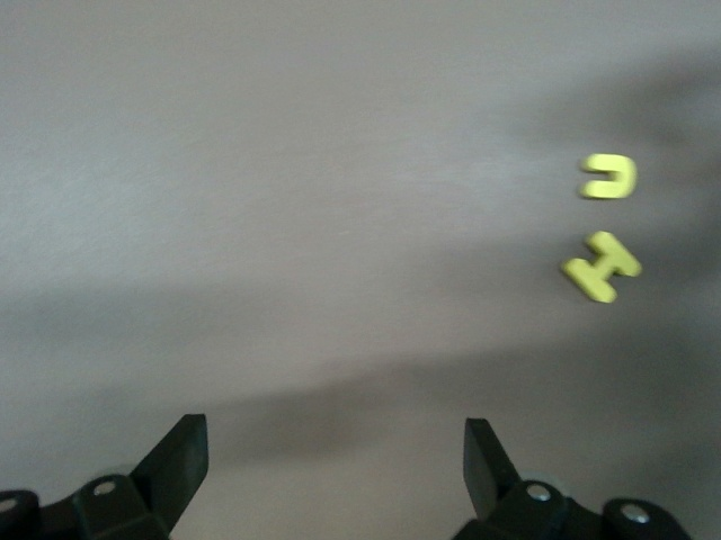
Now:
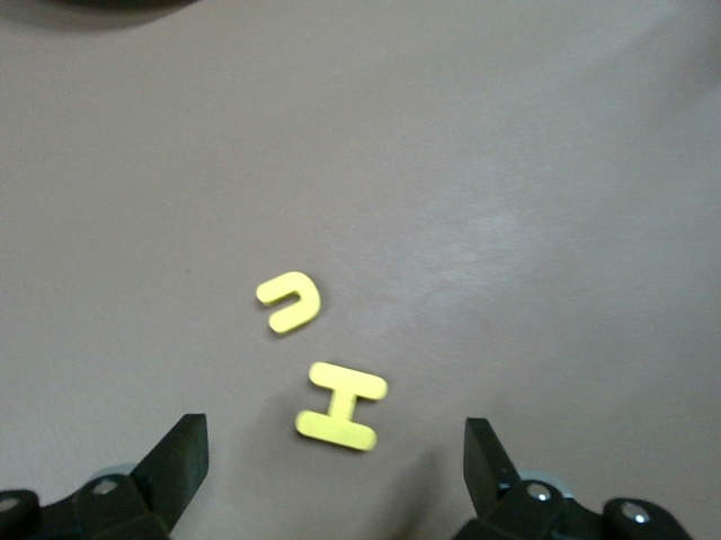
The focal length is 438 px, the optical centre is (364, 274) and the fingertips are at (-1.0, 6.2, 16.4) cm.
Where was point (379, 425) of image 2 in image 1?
[622, 291]
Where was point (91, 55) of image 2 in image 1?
out of view
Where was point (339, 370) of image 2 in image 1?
[614, 244]
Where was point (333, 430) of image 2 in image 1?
[592, 280]
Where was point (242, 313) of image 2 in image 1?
[563, 167]
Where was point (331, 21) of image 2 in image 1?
out of view
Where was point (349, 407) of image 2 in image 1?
[607, 273]
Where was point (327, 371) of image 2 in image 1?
[605, 241]
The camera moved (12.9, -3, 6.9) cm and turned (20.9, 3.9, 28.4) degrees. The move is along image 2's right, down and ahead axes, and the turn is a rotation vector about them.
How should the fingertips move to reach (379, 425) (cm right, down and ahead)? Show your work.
Same point in image 1: (622, 291)
Lens distortion: small
Corrected for the turn = (622, 291) rotated by (-20.9, -3.9, -28.4) degrees = (607, 328)
Parallax in x = 607 - 379 = 228 px
Pixels from centre = 607 - 364 = 243 px
Depth = (focal length × move right - pixels from centre × move ahead) / parallax = (438 × 12.9 - 243 × 6.9) / 228 = (5650.2 - 1676.7) / 228 = 3973.5 / 228 = 17.4 cm
Right of the camera = (x - centre x) × depth / focal length = (379 - 364) × 17.4 / 438 = 0.6 cm
Down from the camera = (y - centre y) × depth / focal length = (425 - 274) × 17.4 / 438 = 6.0 cm
Offset = (right, down, depth) - fingertips = (0.6, 6.0, 17.4) - (-1.0, 6.2, 16.4) = (1.6, -0.2, 1.0) cm
Would the fingertips close on that exact spot? maybe
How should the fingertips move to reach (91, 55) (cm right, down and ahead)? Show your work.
Same point in image 1: out of view, so can't triangulate
Estimated depth ≈ 23.4 cm
Right of the camera ≈ -14.7 cm
Down from the camera ≈ -11.9 cm
Offset = (right, down, depth) - fingertips = (-14.7, -11.9, 23.4) - (-1.0, 6.2, 16.4) = (-13.7, -18.1, 7.0) cm
Would the fingertips close on that exact spot? no
